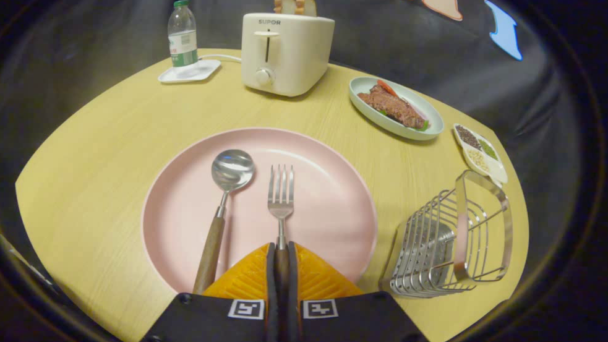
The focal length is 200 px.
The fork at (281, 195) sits 19.4 cm from the camera.
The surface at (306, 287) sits 8.6 cm from the camera.
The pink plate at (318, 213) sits 18.9 cm from the camera.
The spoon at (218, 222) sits 14.6 cm from the camera.
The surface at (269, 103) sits 31.5 cm from the camera.
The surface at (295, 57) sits 26.0 cm from the camera.
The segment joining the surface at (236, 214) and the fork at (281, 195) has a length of 4.8 cm.
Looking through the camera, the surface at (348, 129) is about 29.6 cm away.
